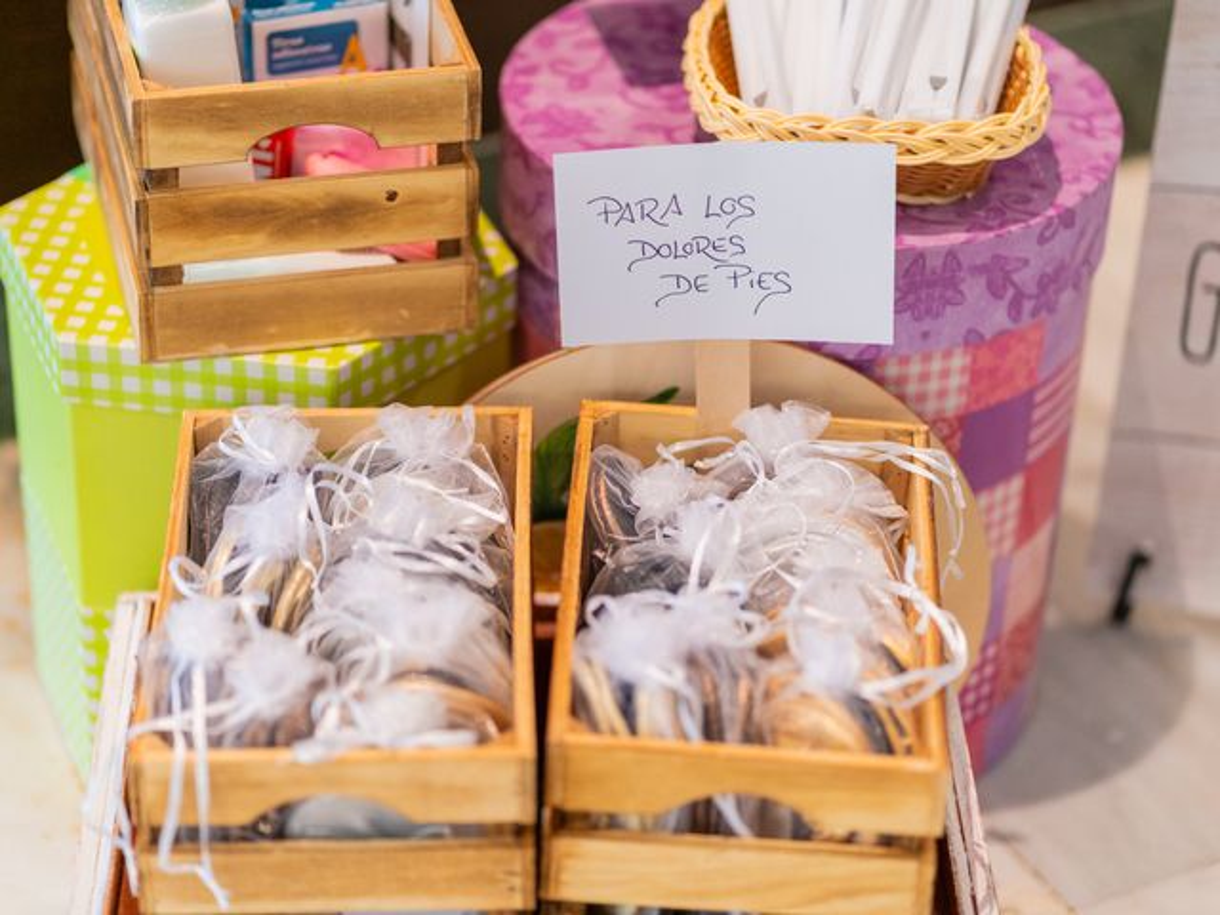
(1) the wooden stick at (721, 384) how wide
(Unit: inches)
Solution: ~1.2in
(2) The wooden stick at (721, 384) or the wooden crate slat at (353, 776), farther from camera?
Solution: the wooden stick
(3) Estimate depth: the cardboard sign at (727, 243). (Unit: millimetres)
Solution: ~1494mm
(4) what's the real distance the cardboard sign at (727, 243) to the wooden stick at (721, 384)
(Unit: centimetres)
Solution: ~9.3cm
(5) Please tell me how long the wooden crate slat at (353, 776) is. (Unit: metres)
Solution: ~0.189m
